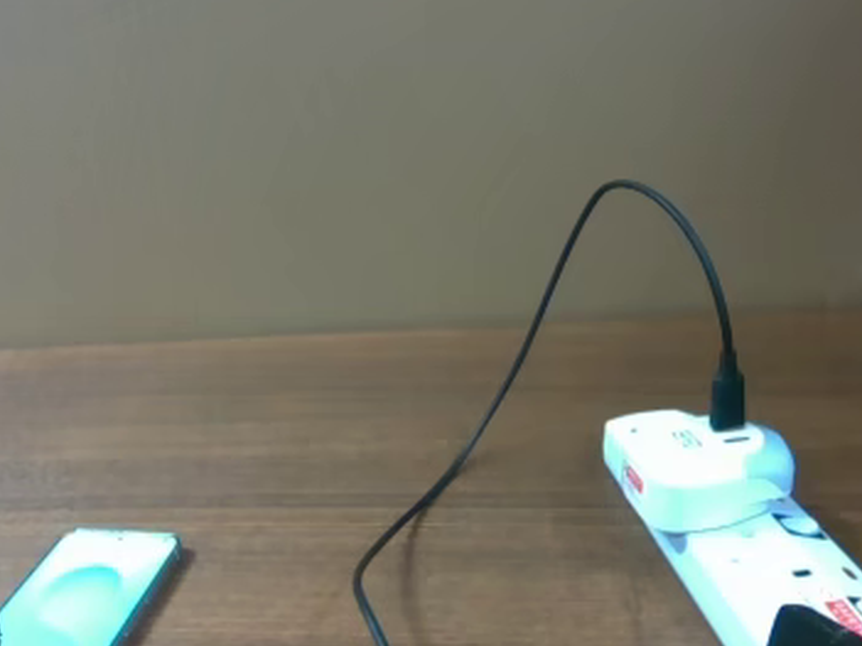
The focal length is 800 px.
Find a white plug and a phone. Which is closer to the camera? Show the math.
White plug: at (701, 475), depth ≈ 34.1 cm
Phone: at (84, 593), depth ≈ 37.9 cm
Compare the depths: 34.1 < 37.9
Closer: white plug
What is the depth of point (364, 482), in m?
0.455
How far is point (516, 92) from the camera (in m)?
0.564
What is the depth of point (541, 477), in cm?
44.1
